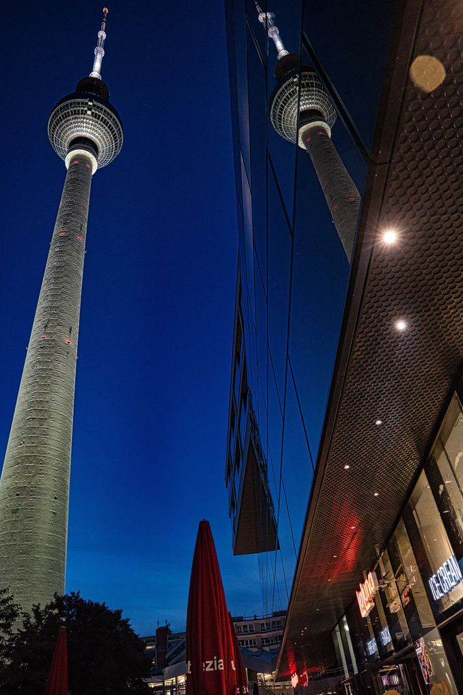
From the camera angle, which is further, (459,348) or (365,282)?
(459,348)

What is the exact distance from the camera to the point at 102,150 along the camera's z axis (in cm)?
5318

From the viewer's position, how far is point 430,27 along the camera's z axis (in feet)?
9.14

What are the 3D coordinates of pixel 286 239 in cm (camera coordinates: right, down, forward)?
(93, -183, 769)

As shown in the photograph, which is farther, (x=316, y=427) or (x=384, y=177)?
(x=316, y=427)

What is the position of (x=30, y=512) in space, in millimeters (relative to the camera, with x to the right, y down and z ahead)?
(-10912, 8966, 24526)

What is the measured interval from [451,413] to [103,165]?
58741mm

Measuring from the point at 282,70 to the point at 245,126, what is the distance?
18.0 feet

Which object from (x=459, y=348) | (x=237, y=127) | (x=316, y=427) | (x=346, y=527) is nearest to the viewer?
(x=459, y=348)

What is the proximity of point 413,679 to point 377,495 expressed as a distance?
4921 mm

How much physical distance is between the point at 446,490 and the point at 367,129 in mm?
6035

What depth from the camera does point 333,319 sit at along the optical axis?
5503mm

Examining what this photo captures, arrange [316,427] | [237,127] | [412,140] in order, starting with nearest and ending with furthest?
[412,140], [316,427], [237,127]

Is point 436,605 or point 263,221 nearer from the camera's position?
point 436,605

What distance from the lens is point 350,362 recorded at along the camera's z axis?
18.2 feet

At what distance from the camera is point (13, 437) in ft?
89.8

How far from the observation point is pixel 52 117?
5223 centimetres

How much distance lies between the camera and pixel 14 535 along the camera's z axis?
23.8 meters

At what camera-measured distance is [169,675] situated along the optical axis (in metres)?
53.7

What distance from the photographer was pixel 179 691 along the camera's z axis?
5403cm

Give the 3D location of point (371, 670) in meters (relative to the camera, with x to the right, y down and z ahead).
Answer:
(4.41, 10.18, 14.31)

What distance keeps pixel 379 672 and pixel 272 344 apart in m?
10.7

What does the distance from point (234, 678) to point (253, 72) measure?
1089 cm
